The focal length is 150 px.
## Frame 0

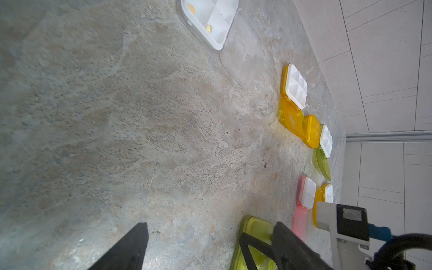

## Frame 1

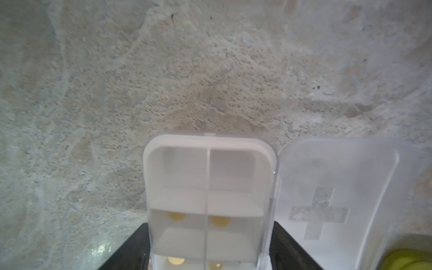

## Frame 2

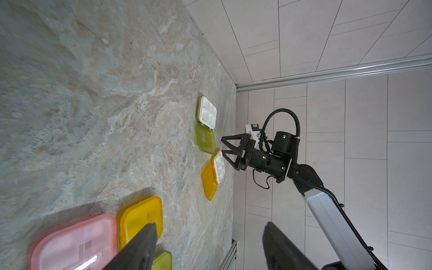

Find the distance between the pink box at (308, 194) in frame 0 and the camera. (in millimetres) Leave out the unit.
353

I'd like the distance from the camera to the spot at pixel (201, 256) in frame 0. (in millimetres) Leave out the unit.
181

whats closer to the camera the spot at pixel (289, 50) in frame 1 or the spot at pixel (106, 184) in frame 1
spot at pixel (289, 50) in frame 1

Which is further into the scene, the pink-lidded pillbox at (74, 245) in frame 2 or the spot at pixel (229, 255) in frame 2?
spot at pixel (229, 255) in frame 2

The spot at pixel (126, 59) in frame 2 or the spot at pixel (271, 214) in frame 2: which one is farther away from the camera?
spot at pixel (271, 214) in frame 2

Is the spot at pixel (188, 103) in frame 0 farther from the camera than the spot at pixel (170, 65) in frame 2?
no

